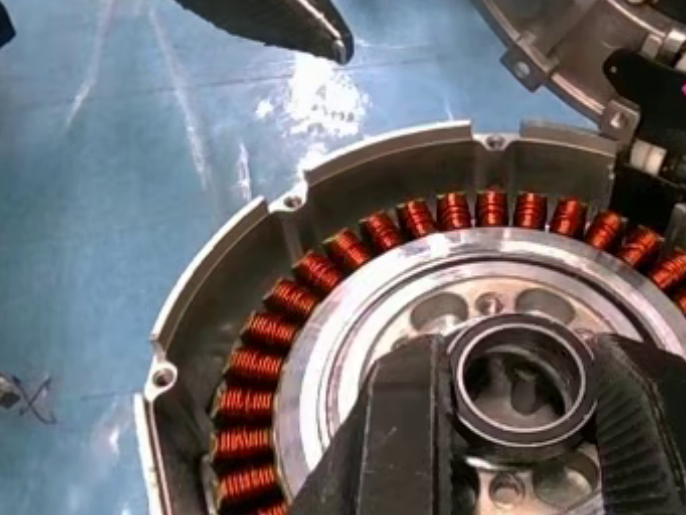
| the surface at column 618, row 260 distance from the surface at column 682, row 505 | 6 cm |
| the surface at column 343, row 290 distance to camera | 12 cm |
| deeper object, the surface at column 21, row 103 vs the surface at column 349, row 276 | The surface at column 21, row 103 |
| distance from camera to the surface at column 280, row 338 | 12 cm |
| the surface at column 425, row 165 camera distance | 13 cm |
| distance camera to the surface at column 682, row 505 | 6 cm |
| lens-to-surface at column 618, row 260 distance | 12 cm |
| real distance the surface at column 349, row 276 to the surface at column 425, row 165 | 2 cm |
